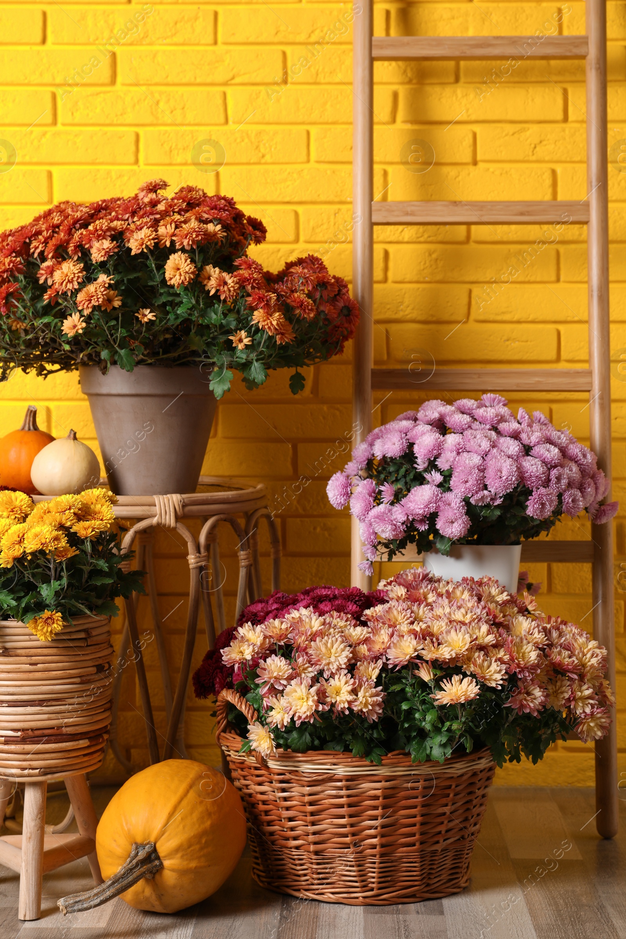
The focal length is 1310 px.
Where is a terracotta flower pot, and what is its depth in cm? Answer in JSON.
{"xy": [150, 425], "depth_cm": 190.7}
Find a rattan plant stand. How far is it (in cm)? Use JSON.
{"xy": [199, 586], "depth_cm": 187.1}
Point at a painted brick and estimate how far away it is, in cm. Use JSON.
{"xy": [475, 343], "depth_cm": 219.1}
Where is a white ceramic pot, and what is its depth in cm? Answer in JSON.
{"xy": [478, 562], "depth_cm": 186.1}
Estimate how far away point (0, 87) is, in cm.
217.9
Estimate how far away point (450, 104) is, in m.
2.170
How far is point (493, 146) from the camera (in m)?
2.172
